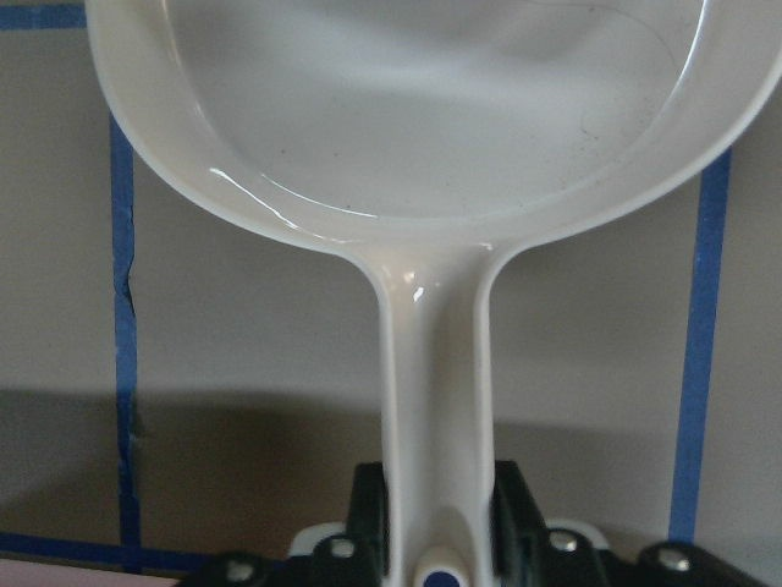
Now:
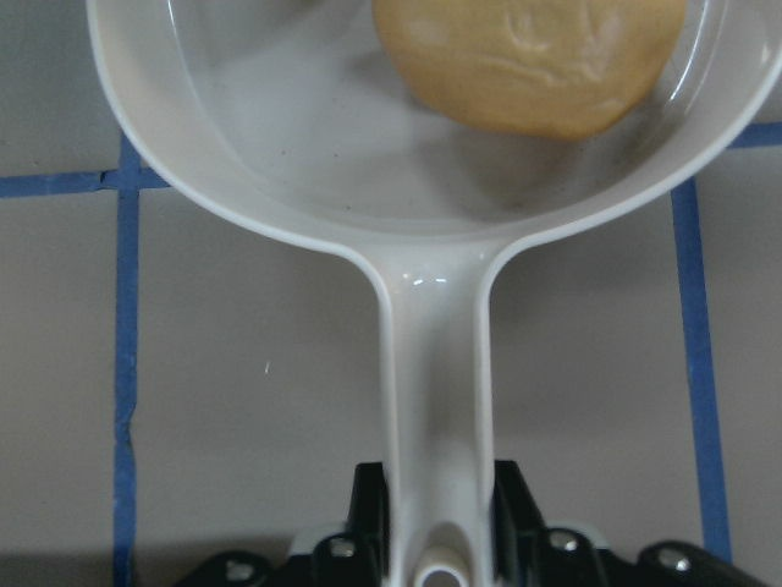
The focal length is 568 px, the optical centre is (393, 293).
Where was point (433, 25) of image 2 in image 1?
out of view
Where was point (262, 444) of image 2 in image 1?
[258, 310]
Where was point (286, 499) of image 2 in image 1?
[280, 365]
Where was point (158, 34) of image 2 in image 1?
out of view
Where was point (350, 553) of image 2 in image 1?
on the gripper
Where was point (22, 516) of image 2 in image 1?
[30, 352]
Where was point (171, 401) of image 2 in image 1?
[168, 258]
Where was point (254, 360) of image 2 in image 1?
hidden
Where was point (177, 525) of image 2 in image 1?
[176, 376]
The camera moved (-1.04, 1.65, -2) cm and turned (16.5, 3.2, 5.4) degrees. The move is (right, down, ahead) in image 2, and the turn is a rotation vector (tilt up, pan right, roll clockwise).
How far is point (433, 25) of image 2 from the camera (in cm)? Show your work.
In image 1: out of view, so can't triangulate
Depth by eye ≈ 19.9 cm
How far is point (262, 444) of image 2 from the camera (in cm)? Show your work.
In image 1: (258, 310)
Lens distortion: small
Corrected for the turn = (258, 310) rotated by (-16.5, -3.2, -5.4) degrees = (226, 497)
Disparity in y = 497 − 444 = 53 px
Pixels from centre = 497 − 293 = 204 px
Depth = (focal length × move down − pixels from centre × move ahead) / disparity = (568 × 1.65 − 204 × (-2)) / 53 = (937.2 − (-408)) / 53 = 1345.2 / 53 = 25.4 cm
